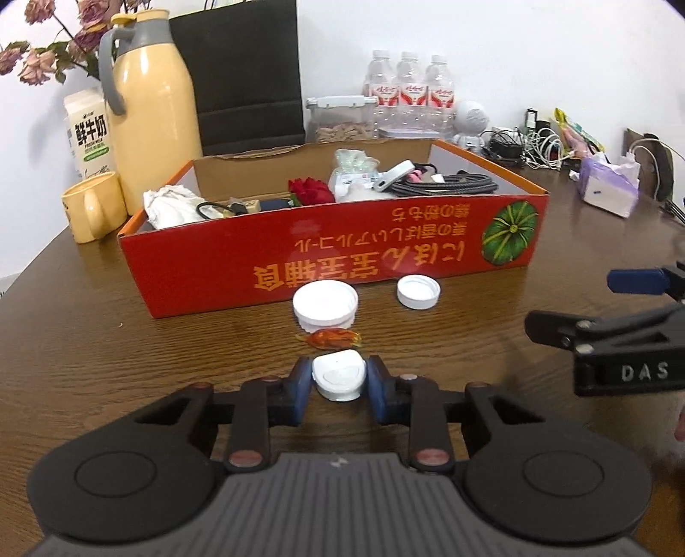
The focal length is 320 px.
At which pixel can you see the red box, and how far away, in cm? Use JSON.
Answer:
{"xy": [342, 261], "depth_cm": 21.6}

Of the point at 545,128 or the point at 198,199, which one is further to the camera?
the point at 545,128

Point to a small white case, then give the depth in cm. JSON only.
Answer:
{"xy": [338, 376], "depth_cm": 14.3}

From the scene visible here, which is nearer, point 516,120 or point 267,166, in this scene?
point 267,166

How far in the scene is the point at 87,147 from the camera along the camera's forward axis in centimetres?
37.8

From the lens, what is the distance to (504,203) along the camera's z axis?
0.212m

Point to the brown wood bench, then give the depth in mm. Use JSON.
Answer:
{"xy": [128, 364], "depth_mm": 176}

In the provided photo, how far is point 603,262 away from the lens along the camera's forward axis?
0.877 ft

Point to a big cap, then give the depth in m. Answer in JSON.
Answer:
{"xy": [325, 305], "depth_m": 0.198}

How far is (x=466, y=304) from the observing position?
21.9 cm

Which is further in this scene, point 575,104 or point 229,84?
point 575,104

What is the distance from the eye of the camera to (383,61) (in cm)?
52.1

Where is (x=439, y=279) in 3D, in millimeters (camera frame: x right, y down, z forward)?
(78, -5, 244)

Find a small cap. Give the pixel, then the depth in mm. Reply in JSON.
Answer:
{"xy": [418, 291], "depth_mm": 218}

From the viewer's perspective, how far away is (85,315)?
0.218 meters

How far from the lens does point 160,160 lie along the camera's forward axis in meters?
0.367

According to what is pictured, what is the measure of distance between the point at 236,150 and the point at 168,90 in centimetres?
18.8

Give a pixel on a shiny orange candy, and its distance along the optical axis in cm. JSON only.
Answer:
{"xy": [329, 338], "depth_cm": 18.2}

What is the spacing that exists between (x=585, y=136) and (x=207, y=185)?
929 mm

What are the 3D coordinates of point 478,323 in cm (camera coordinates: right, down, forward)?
(9.4, 2.5, 20.3)

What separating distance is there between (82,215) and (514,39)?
3.116ft

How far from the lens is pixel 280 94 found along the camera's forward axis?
46.4 centimetres

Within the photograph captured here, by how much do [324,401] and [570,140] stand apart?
0.866m
